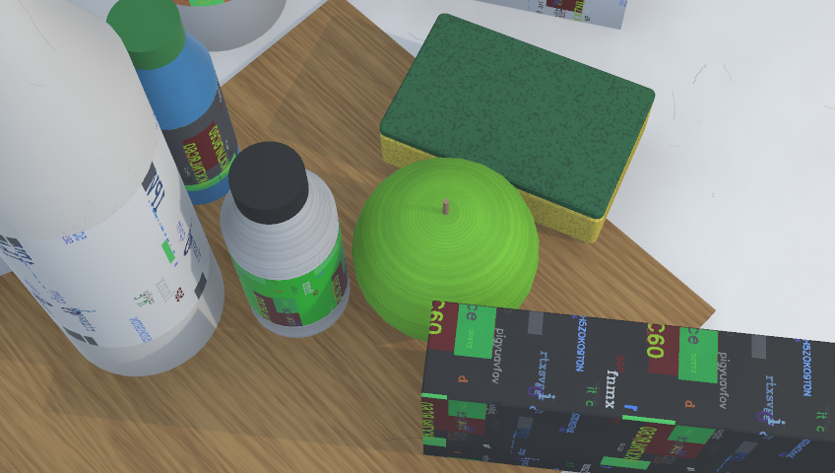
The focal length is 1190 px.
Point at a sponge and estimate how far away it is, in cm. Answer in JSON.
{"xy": [520, 121], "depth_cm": 56.4}
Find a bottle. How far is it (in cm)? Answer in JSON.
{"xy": [180, 94], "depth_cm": 50.3}
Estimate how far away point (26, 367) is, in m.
0.552
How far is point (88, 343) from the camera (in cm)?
51.3
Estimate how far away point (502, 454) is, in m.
0.514
